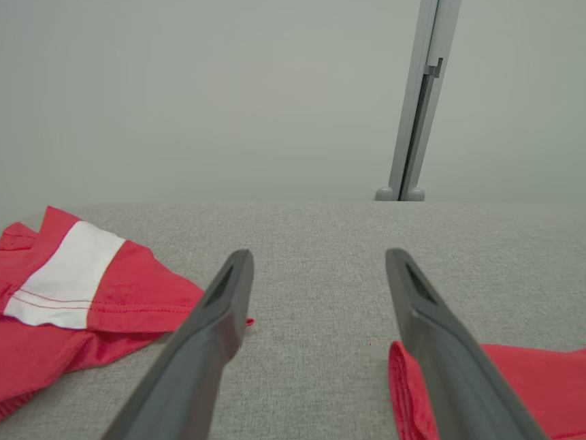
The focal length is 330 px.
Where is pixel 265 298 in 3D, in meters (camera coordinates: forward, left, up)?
(0.250, 0.020, -0.059)

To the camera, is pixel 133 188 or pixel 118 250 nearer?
pixel 118 250

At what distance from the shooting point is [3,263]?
21.6 centimetres

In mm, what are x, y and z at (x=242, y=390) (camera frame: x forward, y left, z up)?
(187, 28, -97)

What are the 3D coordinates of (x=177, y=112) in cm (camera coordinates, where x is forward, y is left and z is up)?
(65.7, 21.5, 20.2)

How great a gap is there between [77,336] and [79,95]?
0.59 metres

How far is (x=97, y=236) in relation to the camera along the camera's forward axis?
0.798ft

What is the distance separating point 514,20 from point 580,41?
0.15m

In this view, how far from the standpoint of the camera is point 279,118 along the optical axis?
2.172 feet

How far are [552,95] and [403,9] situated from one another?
0.36 metres

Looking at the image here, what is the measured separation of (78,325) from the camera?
20.0 cm

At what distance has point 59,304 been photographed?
203mm

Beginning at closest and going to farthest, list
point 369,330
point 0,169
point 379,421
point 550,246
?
point 379,421
point 369,330
point 550,246
point 0,169

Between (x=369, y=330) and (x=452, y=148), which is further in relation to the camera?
(x=452, y=148)

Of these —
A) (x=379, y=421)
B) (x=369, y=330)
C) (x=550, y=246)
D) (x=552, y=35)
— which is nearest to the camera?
(x=379, y=421)

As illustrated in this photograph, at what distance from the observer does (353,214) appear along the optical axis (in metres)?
0.38

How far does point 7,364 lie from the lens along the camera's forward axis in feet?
0.57

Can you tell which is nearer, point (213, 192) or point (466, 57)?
point (466, 57)

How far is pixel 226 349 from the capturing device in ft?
0.27

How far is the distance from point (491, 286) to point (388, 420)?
0.15 meters

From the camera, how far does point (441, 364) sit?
6.6 centimetres

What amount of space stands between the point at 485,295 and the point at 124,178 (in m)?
0.70

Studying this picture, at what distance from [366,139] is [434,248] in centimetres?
42.4
